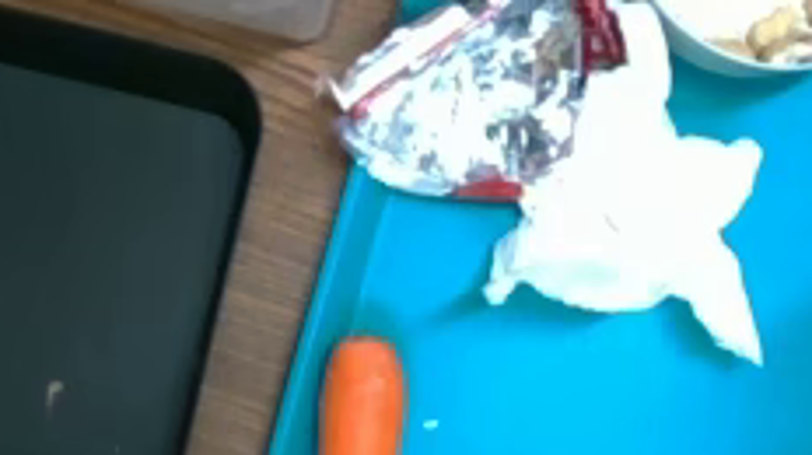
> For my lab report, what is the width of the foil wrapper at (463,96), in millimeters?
70
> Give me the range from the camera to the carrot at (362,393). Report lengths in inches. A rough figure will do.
16
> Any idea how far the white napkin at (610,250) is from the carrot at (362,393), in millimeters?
104
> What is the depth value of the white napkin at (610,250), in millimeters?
413
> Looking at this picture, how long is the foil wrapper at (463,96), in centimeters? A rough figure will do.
10
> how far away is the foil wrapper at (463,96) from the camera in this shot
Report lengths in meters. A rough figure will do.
0.41
